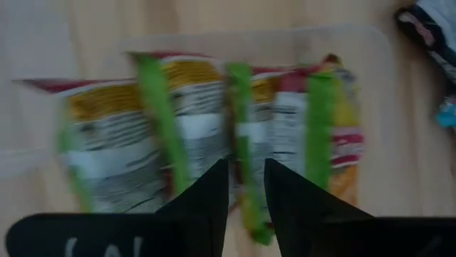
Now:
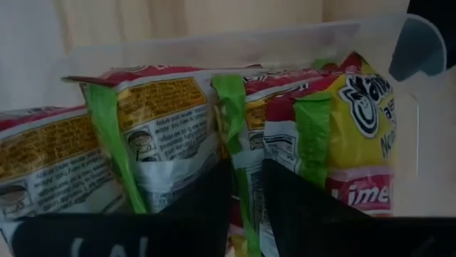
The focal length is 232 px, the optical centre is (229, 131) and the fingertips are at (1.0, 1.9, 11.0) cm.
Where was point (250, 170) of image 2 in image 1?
[252, 138]
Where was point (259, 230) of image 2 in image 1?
[260, 188]
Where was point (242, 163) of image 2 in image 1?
[246, 131]
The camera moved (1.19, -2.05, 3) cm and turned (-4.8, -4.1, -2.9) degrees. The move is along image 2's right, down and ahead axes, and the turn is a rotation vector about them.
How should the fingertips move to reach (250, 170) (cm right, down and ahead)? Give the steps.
Match in image 1: (252, 138)
Lens distortion: small
Without the rotation = (252, 138) rotated by (4.8, 4.1, 2.9) degrees = (269, 120)
Parallax in y = 120 - 170 = -50 px
Pixels from centre = 120 - 131 = -11 px
Depth = (focal length · move down - pixels from centre · move ahead) / parallax = (232 · (-2.05) - (-11) · 3) / (-50) = (-475.6 - (-33)) / (-50) = -442.6 / (-50) = 8.9 cm
Right of the camera = (x - centre x) · depth / focal length = (250 - 229) · 8.9 / 232 = 0.8 cm
Down from the camera = (y - centre y) · depth / focal length = (170 - 131) · 8.9 / 232 = 1.5 cm
Offset = (right, down, depth) - fingertips = (0.8, 1.5, 8.9) - (1.0, 1.9, 11.0) = (-0.2, -0.4, -2.1) cm
Between the fingers? maybe
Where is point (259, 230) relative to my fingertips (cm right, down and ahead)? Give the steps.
Match in image 1: (260, 188)
Lens distortion: small
Without the rotation = (260, 188) rotated by (4.8, 4.1, 2.9) degrees = (274, 170)
Parallax in y = 170 - 230 = -60 px
Pixels from centre = 170 - 131 = 39 px
Depth = (focal length · move down - pixels from centre · move ahead) / parallax = (232 · (-2.05) - 39 · 3) / (-60) = (-475.6 - 117) / (-60) = -592.6 / (-60) = 9.9 cm
Right of the camera = (x - centre x) · depth / focal length = (259 - 229) · 9.9 / 232 = 1.3 cm
Down from the camera = (y - centre y) · depth / focal length = (230 - 131) · 9.9 / 232 = 4.2 cm
Offset = (right, down, depth) - fingertips = (1.3, 4.2, 9.9) - (1.0, 1.9, 11.0) = (0.3, 2.3, -1.1) cm
Between the fingers? no
